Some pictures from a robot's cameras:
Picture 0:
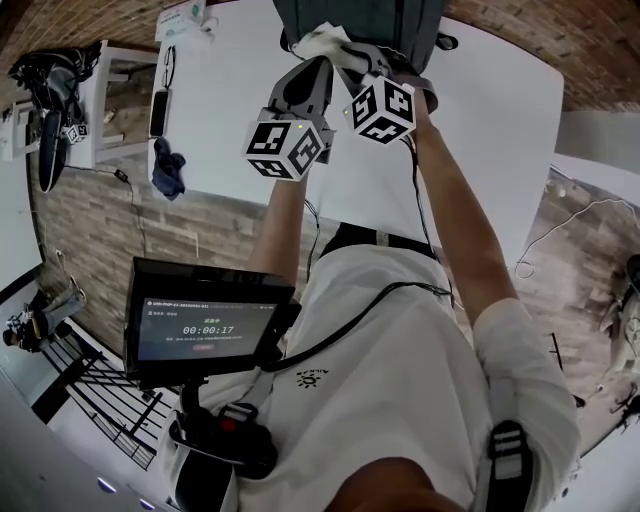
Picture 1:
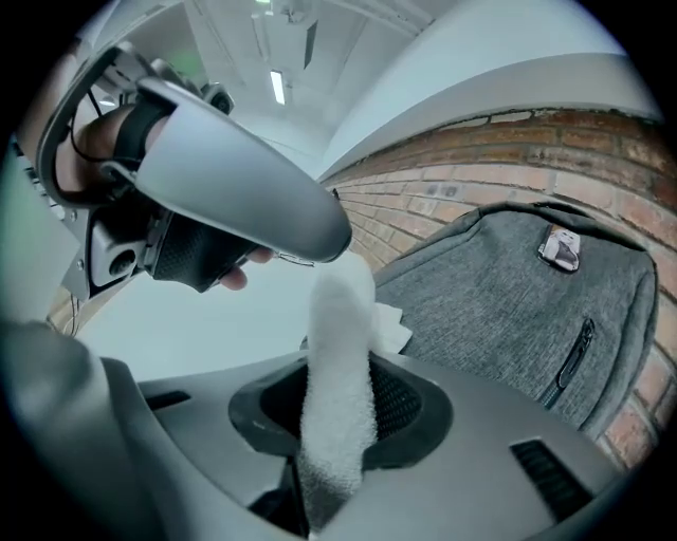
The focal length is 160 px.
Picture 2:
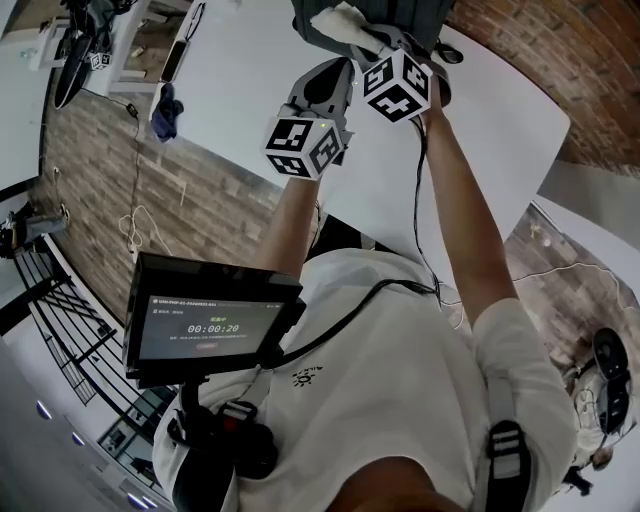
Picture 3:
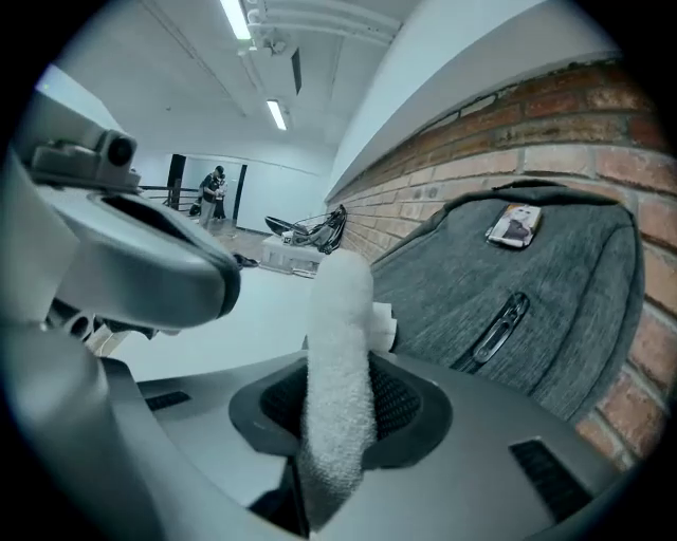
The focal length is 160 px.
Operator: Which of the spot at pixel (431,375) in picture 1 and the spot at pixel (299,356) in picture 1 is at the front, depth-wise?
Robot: the spot at pixel (431,375) in picture 1
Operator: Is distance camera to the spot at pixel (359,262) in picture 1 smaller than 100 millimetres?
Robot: no
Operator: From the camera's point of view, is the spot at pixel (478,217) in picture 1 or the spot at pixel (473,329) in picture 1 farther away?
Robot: the spot at pixel (478,217) in picture 1
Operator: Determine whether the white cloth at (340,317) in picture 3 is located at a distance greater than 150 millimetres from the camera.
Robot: no
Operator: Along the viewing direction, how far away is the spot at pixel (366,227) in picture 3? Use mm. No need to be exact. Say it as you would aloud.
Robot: seven hundred ninety-eight millimetres
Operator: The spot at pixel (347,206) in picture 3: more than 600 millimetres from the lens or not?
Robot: yes
